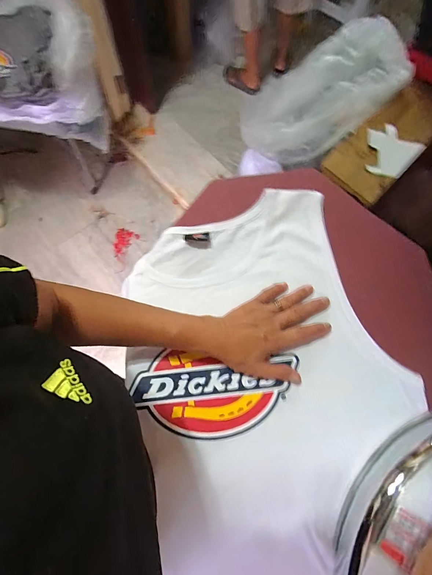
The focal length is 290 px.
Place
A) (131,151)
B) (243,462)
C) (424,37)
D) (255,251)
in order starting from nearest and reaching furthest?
(243,462) → (255,251) → (424,37) → (131,151)

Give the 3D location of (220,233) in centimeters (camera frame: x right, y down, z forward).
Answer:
(0.7, -8.7, 46.6)

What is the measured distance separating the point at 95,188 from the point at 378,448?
155.3 cm

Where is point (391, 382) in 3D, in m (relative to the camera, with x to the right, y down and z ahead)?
(0.228, 0.124, 0.375)

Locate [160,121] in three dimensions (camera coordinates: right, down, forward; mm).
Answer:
(-294, -877, 1518)

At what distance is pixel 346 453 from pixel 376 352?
0.134 metres

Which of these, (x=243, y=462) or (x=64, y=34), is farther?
(x=64, y=34)

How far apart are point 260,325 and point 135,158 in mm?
1410

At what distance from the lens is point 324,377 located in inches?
15.27

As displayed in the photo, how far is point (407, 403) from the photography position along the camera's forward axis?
36.6 centimetres

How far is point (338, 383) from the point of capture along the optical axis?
1.258 ft

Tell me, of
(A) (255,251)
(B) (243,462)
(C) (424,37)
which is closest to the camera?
(B) (243,462)

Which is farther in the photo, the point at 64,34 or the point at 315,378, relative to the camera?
the point at 64,34

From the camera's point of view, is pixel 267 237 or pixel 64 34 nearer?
pixel 267 237

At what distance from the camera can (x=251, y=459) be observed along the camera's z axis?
14.37 inches

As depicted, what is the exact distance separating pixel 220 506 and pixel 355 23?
1.347 meters

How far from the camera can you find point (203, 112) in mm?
1473

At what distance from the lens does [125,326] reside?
0.343 metres

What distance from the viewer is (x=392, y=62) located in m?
0.947

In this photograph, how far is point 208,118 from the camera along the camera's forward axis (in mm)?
1472

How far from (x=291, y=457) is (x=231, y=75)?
1.897 metres

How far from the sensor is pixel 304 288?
16.61 inches

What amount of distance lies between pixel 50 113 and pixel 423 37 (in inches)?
48.77
